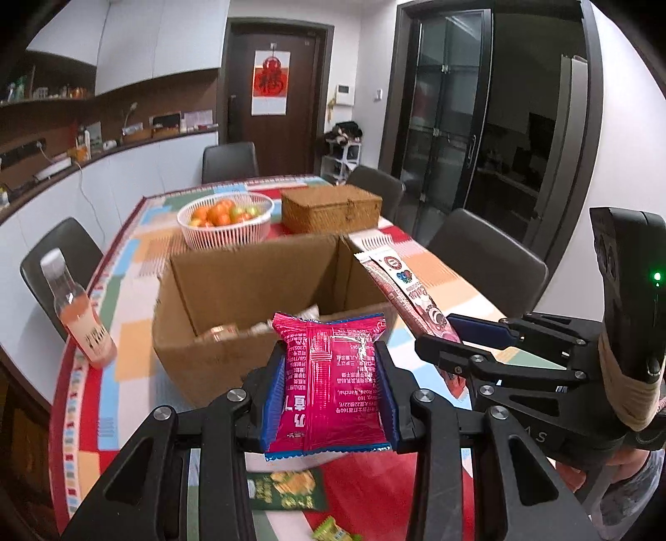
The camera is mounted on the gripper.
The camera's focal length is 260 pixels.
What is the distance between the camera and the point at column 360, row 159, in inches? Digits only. 85.1
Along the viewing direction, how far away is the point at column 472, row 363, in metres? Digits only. 0.121
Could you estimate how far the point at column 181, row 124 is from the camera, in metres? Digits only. 1.498
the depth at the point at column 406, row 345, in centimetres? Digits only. 39.1
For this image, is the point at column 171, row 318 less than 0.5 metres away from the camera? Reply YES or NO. YES
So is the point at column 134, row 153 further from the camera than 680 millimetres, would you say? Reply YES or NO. YES
